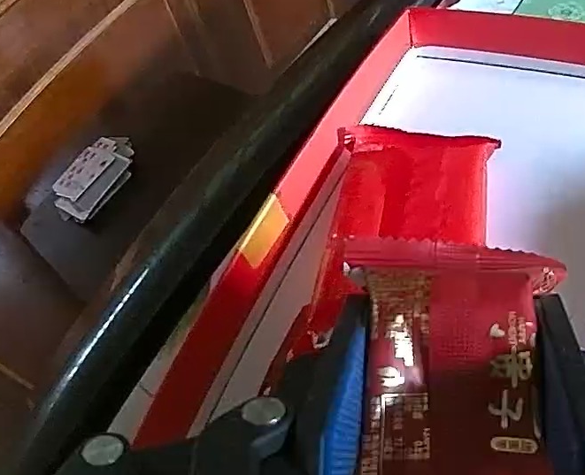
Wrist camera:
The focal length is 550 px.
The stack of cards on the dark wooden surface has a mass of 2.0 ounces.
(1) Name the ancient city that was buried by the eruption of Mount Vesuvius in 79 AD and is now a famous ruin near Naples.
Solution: The city was Pompeii.
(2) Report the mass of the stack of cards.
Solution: The stack of cards has a mass of 2.0 ounces.
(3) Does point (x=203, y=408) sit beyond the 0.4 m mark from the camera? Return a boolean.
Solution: False
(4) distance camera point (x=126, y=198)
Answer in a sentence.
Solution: By my estimate, point (x=126, y=198) is 0.713 m from the camera.
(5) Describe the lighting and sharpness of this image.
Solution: The light is uneven, with a dark left side and a brighter right side, and the picture looks a little soft.
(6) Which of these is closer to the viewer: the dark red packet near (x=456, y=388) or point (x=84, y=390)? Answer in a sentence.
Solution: Of point (x=84, y=390) and the dark red packet near (x=456, y=388), the one nearer the lens is the dark red packet near (x=456, y=388).
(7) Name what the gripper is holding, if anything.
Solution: a dark red packet
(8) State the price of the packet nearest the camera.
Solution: I can't tell its price from the photo.
